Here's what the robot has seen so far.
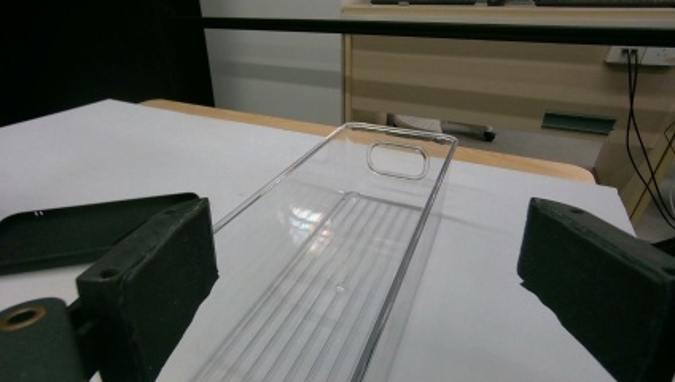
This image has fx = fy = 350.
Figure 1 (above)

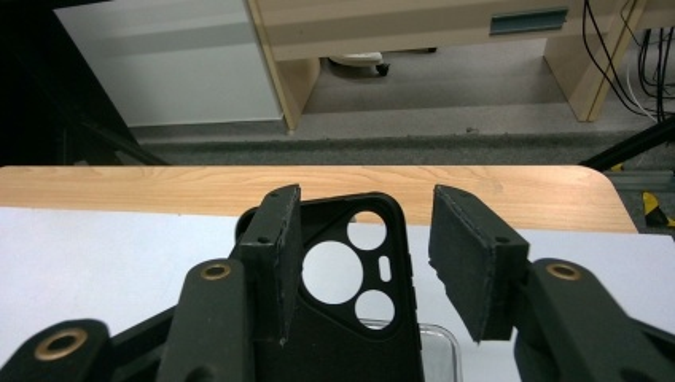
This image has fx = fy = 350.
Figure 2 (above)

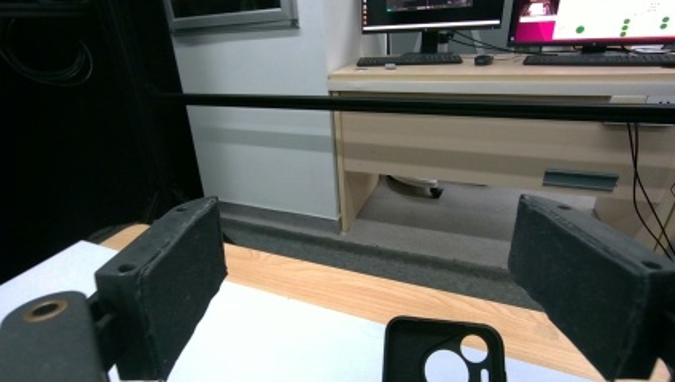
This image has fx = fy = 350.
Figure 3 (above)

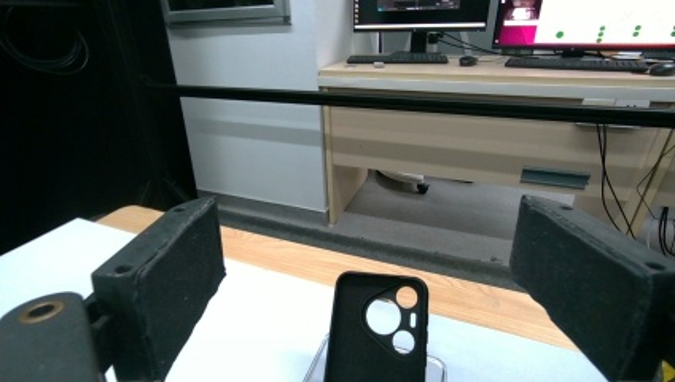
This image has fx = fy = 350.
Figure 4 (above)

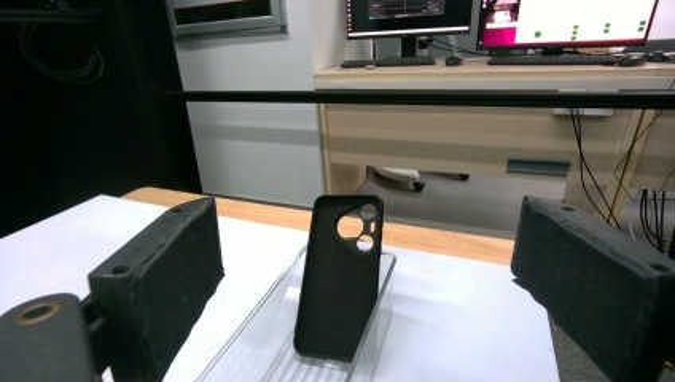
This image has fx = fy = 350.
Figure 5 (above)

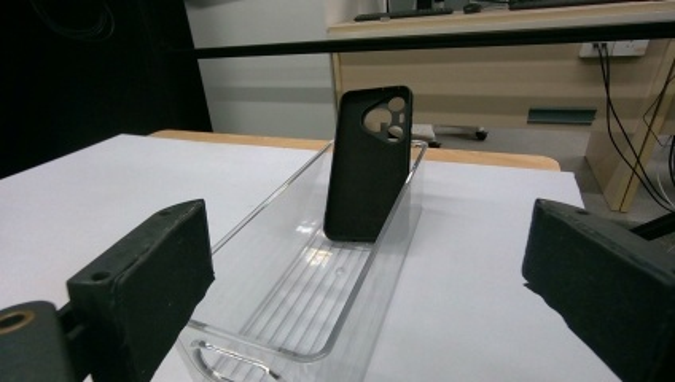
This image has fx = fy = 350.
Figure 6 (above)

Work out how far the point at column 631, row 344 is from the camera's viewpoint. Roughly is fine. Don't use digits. Seven centimetres
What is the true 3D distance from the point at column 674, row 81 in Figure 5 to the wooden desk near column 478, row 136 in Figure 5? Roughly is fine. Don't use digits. Fifty-eight centimetres
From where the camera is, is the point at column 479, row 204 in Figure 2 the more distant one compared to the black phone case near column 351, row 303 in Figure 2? No
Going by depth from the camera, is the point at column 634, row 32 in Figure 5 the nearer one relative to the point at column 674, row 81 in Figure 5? No
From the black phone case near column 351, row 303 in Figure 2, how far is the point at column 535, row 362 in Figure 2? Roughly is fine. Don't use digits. Ten centimetres
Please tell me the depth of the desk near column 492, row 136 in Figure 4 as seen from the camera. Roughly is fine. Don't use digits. One hundred twenty-eight centimetres
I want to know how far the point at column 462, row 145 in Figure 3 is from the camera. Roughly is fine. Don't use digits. One hundred thirty centimetres
